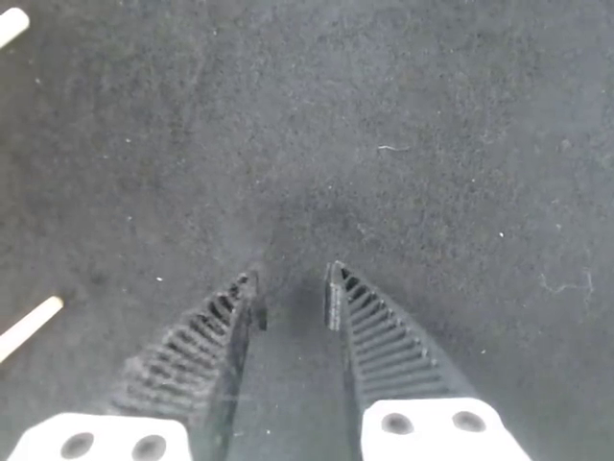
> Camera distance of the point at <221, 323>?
100 millimetres
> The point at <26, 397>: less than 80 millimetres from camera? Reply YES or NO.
NO
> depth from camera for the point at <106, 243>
133 millimetres
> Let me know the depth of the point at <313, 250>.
138 millimetres
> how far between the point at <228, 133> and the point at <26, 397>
100 millimetres
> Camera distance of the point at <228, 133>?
136 millimetres
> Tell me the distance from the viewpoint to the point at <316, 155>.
138 millimetres
